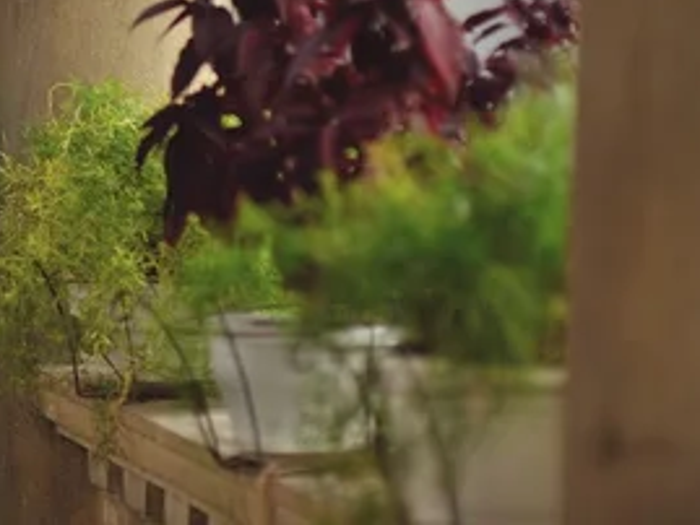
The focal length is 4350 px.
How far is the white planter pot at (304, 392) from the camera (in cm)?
510.7
